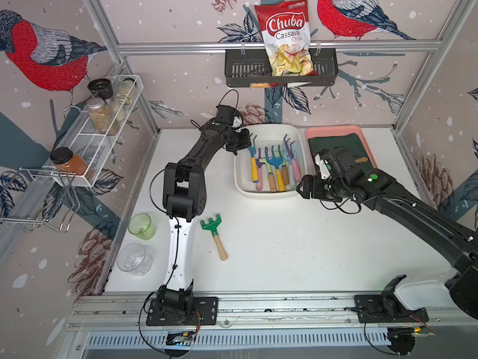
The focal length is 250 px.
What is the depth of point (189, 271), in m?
0.674
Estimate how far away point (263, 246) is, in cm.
87.0
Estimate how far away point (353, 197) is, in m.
0.572
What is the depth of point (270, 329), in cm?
71.6
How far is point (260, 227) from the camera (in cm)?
91.3
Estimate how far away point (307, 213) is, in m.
0.946
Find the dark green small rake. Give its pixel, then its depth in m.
(212, 225), 0.921 m
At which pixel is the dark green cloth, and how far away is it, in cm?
(341, 146), 115.0 cm
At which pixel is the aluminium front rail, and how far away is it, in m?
(292, 310), 0.760 m
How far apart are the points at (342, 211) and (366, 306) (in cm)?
31.7
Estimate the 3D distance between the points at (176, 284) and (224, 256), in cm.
20.6
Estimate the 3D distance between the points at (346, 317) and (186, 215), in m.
0.550
